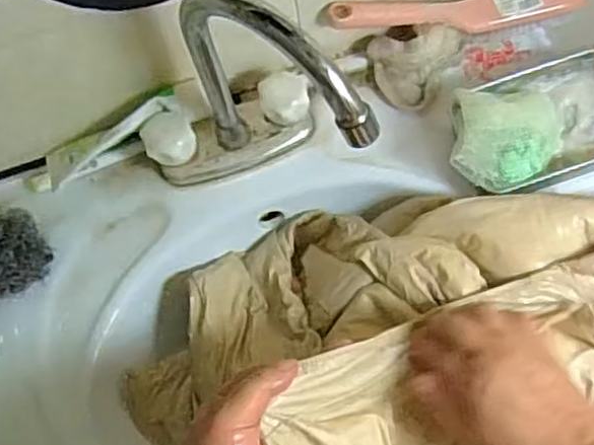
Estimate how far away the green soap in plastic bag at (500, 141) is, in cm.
56.4
